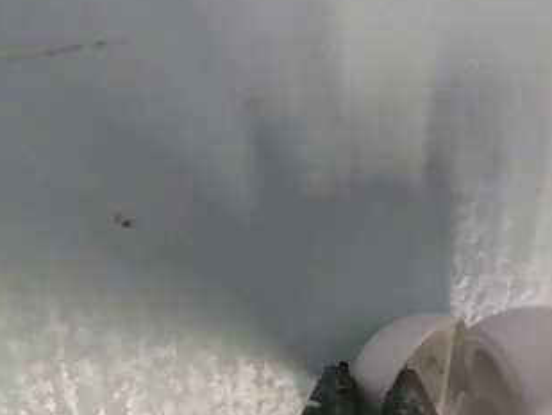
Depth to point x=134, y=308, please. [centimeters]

12.1 cm

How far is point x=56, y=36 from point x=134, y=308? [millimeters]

44 mm

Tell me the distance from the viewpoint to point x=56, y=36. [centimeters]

9.4 cm

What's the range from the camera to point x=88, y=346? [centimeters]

12.1 cm

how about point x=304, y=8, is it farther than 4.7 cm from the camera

yes

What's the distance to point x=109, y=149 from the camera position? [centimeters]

10.5 cm

